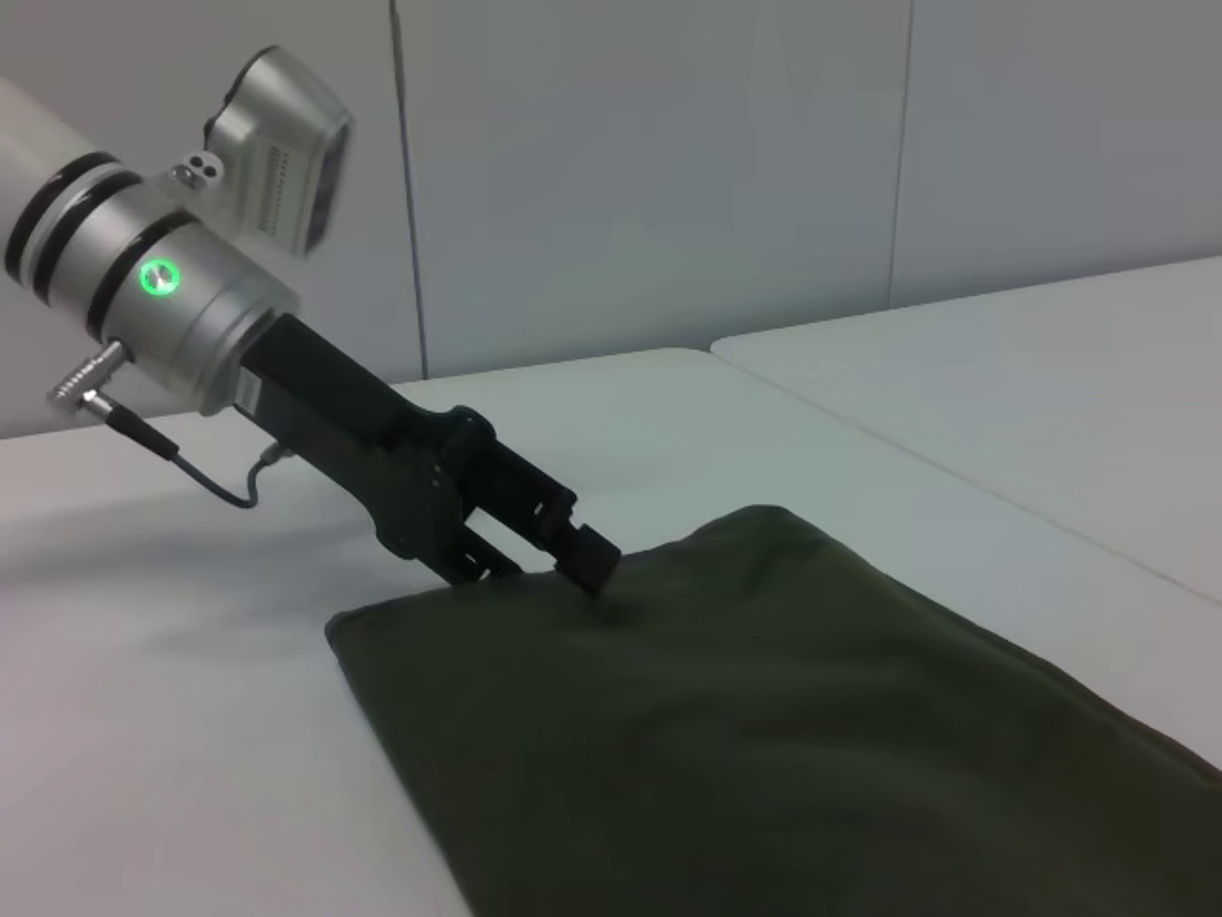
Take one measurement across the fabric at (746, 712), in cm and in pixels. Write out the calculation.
Physical size ≈ 25.9 cm
Edge pixels: (365, 712), (1117, 712)
Size in pixels = 1117 - 365 = 752 px
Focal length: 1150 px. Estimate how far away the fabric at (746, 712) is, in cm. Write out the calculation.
Depth = focal length * physical size / size in pixels = 1150 * 25.9 / 752 = 39.6 cm
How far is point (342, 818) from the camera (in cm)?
36.6
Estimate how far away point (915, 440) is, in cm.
66.5
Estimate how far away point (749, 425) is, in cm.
69.6
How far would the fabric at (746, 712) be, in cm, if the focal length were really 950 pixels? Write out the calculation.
Depth = focal length * physical size / size in pixels = 950 * 25.9 / 752 = 32.7 cm
